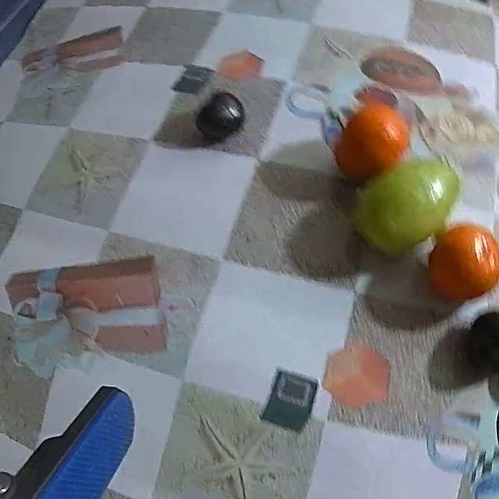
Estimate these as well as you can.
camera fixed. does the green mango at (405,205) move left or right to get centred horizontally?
left

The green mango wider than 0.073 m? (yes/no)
no

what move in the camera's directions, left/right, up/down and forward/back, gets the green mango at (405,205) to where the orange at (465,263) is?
right 0.029 m; down 0.028 m; back 0.006 m

